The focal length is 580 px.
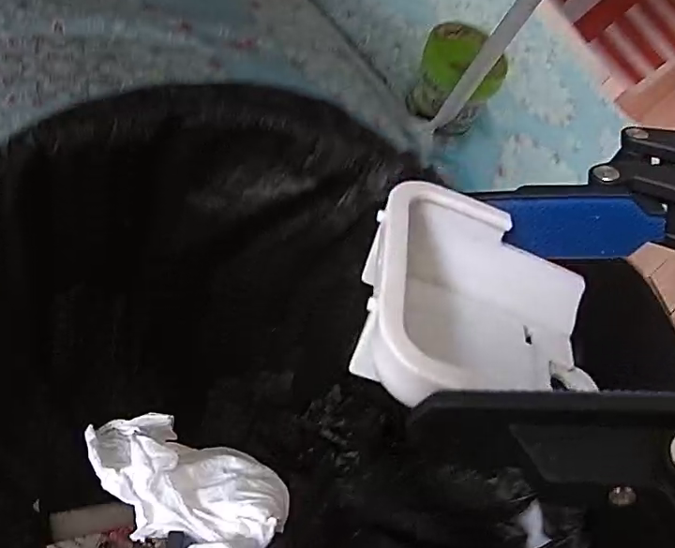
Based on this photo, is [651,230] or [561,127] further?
[561,127]

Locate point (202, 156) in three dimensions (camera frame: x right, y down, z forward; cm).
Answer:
(-3.8, -3.6, 16.5)

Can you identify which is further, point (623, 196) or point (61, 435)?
point (61, 435)

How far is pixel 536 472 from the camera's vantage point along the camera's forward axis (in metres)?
0.086

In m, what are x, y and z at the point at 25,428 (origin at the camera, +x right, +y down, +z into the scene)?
(-0.105, 0.049, 0.168)

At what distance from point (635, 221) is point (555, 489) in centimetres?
7.5

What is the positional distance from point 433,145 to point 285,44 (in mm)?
152

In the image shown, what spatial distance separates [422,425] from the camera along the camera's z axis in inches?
3.79

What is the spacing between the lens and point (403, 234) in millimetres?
116

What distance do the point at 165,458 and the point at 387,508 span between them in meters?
0.143

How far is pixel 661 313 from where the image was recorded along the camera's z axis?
37.0 centimetres

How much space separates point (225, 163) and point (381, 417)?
0.404 feet

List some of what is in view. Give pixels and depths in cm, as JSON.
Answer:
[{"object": "tissue", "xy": [209, 510], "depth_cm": 10.5}, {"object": "bin", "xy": [59, 294], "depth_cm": 15.7}, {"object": "green bottle", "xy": [456, 75], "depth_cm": 45.0}]

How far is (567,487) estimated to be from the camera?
8.4 centimetres

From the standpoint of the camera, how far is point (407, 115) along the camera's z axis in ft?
1.663

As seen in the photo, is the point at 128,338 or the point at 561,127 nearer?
the point at 128,338

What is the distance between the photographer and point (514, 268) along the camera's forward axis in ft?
0.453

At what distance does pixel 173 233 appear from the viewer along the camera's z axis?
0.178 meters
